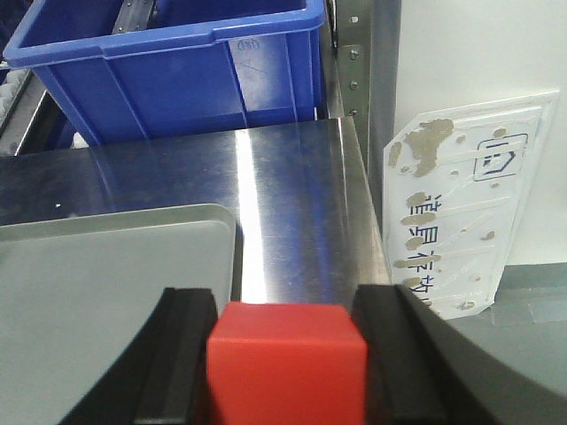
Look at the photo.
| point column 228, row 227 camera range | 0.439 m |
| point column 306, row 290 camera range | 0.377 m |
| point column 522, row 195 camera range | 0.934 m |
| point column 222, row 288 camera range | 0.388 m |
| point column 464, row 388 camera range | 0.070 m |
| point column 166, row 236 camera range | 0.443 m |
